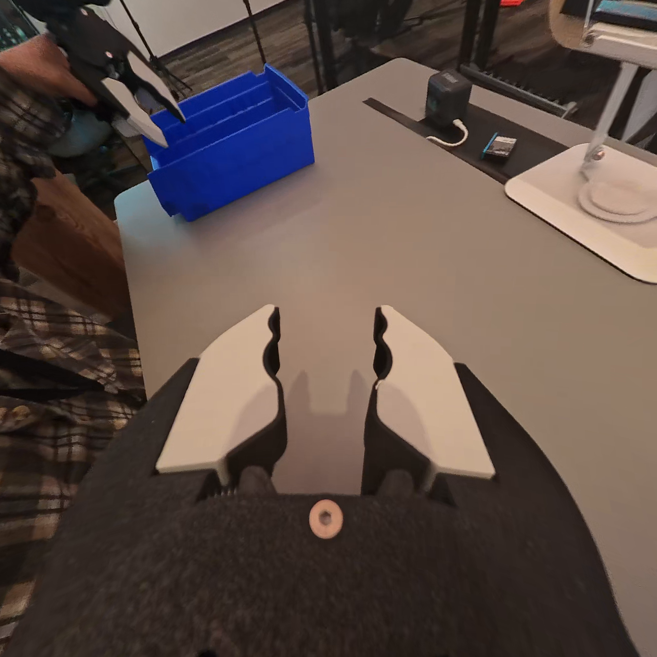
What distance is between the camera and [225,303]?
1.317 ft

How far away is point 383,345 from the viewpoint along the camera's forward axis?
0.100 metres

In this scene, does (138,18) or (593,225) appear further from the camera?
(138,18)

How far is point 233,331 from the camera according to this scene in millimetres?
105

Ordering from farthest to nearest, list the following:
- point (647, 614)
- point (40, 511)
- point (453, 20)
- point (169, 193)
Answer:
1. point (453, 20)
2. point (169, 193)
3. point (40, 511)
4. point (647, 614)

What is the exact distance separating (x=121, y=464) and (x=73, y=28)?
54.3 cm

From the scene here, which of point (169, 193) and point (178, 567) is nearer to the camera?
point (178, 567)

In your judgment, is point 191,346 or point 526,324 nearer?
point 526,324

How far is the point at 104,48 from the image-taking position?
0.356m

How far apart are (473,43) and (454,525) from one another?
2.971 meters

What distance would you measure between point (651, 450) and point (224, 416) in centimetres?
34.8

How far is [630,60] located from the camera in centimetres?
24.8

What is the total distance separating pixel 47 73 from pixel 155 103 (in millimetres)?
125

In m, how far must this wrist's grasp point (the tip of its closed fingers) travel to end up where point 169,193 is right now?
0.454

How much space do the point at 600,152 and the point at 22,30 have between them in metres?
4.360

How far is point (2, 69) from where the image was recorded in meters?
0.334

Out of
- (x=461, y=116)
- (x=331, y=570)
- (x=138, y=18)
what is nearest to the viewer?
(x=331, y=570)

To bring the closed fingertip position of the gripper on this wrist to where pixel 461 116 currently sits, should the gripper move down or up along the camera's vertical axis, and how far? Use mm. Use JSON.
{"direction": "up", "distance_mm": 365}

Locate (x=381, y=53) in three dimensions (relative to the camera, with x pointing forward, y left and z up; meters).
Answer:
(2.139, -0.408, 2.131)

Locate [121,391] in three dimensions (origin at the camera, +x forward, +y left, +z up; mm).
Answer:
(367, 275, -84)

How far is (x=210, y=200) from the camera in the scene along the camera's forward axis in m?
0.492

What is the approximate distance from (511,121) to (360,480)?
614mm

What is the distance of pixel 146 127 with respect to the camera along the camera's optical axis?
15.61 inches

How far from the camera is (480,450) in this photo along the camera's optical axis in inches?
2.57

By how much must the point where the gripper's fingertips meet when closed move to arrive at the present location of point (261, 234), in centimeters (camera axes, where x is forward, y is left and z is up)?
(31.6, 11.2, 14.7)

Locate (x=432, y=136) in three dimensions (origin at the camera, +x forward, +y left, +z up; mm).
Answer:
(499, -188, 349)

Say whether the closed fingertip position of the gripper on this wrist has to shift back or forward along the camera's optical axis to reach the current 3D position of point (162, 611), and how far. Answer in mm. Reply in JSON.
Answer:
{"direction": "back", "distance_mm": 104}
